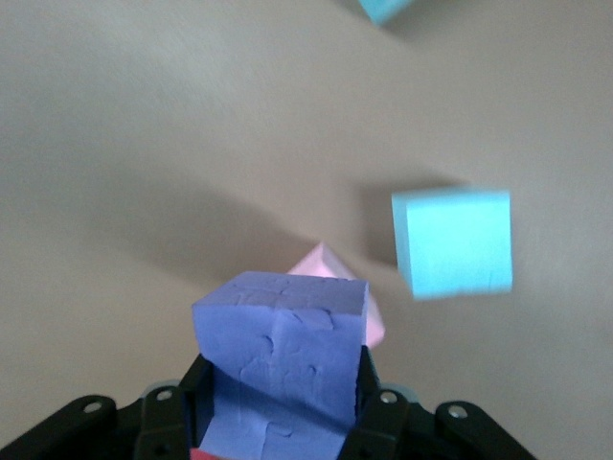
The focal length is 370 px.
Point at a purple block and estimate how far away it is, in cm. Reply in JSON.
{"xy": [282, 335], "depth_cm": 12.7}
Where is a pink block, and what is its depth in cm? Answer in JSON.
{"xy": [320, 263], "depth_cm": 24.1}
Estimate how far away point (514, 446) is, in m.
0.092
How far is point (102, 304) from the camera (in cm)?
31.1
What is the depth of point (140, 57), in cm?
27.3
